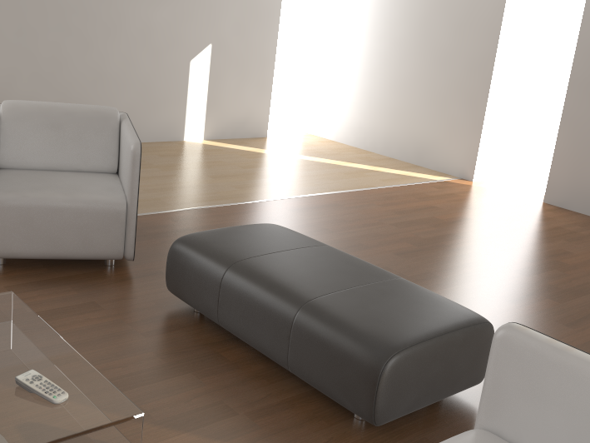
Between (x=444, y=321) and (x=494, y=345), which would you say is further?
(x=444, y=321)

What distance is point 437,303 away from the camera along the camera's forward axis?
283cm

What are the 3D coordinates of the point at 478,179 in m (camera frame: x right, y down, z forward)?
(1.68, -0.39, 6.85)

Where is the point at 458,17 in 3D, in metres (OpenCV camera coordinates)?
(1.48, -1.85, 6.72)

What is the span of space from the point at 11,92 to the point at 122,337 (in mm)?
3564

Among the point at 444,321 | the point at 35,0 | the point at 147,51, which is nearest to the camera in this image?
the point at 444,321

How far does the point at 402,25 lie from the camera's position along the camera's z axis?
7189mm

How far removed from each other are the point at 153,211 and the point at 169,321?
1.65 meters

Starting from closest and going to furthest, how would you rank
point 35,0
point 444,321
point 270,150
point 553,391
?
point 553,391, point 444,321, point 35,0, point 270,150

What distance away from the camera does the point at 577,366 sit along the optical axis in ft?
5.73

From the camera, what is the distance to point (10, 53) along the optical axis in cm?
571

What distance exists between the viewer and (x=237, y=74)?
7278 mm

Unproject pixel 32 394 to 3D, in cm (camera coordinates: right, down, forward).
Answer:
(-70, 46, 195)

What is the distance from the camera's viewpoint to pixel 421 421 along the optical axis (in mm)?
2665

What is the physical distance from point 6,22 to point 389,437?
15.1ft

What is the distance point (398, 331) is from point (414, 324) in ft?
0.31

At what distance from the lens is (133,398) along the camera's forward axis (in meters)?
2.56

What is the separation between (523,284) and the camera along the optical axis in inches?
166

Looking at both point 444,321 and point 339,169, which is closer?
point 444,321

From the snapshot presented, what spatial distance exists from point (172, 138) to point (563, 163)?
3.48m

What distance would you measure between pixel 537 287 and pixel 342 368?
6.78ft

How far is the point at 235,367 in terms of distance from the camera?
2.87m
